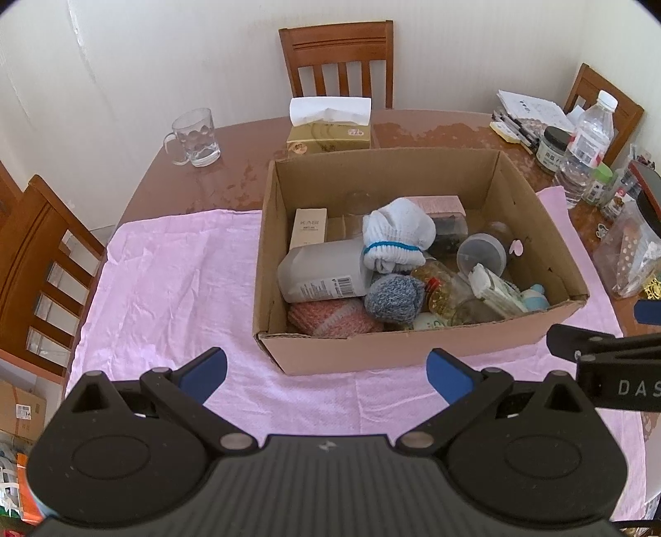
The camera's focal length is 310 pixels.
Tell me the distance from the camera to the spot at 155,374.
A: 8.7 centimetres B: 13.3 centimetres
A: 8.7 centimetres

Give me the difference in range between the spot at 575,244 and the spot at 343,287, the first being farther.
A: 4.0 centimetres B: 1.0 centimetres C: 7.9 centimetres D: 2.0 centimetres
C: 7.9 centimetres

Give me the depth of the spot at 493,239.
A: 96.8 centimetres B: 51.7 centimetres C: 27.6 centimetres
C: 27.6 centimetres

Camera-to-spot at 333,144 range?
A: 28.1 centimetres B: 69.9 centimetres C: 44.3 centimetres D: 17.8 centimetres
C: 44.3 centimetres

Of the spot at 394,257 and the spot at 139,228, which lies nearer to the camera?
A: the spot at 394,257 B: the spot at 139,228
A: the spot at 394,257

